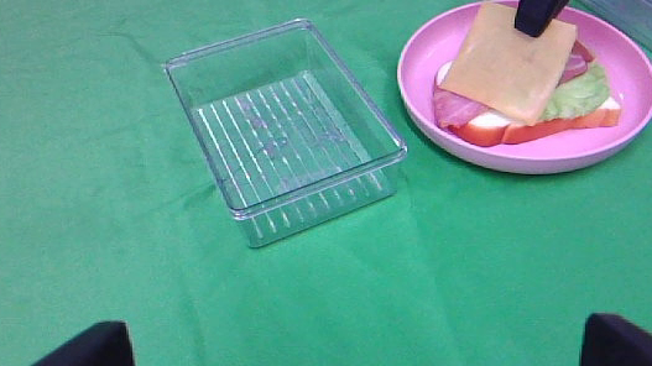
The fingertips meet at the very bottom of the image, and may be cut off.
- Left or right: where is the sandwich at (512,88) relative to the jaws?
- right
- The sandwich at (512,88) — how far ahead of the fingertips along the approach axis?
- ~39.0 cm
- Please estimate the fingertips' distance from the plate at (578,147).
- ~41.2 cm
